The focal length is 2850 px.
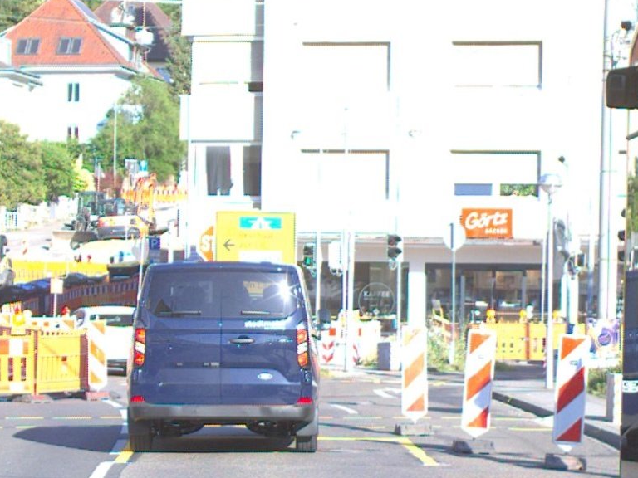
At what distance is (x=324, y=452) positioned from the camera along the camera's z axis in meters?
28.9

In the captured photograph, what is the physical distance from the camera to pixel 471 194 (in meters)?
78.9

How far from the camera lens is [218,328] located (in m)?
28.5

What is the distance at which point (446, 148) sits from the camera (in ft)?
259

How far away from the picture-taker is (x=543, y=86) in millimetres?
78778

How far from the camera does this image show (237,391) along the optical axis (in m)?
28.4

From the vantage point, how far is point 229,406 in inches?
1118
